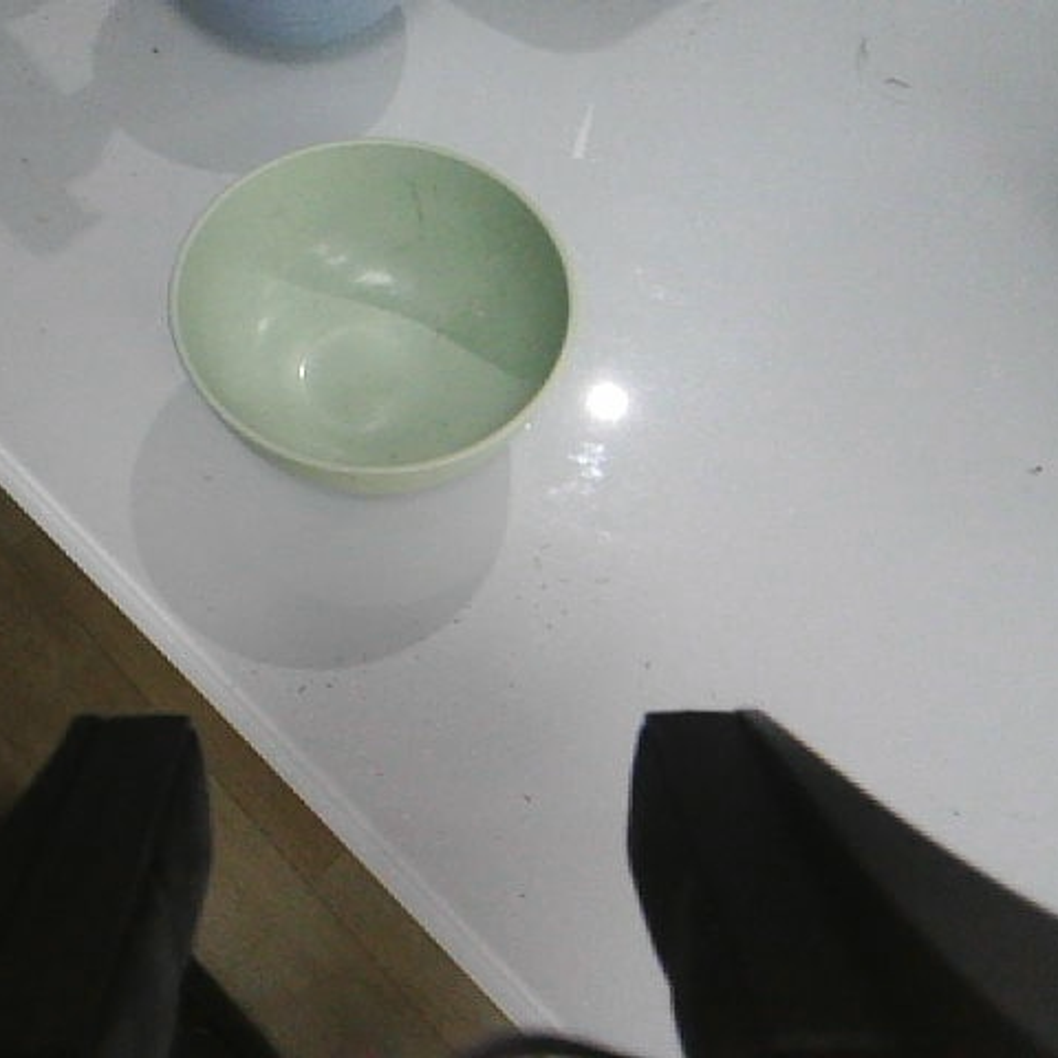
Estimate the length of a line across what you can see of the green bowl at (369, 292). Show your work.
Real span ≈ 12.4 cm
Opposite edges: (215, 205), (524, 411)
Apparent span = √((524 − 215)² + (411 − 205)²) = 371 px
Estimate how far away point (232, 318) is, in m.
0.372
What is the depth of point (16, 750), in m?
1.032
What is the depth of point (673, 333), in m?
0.425
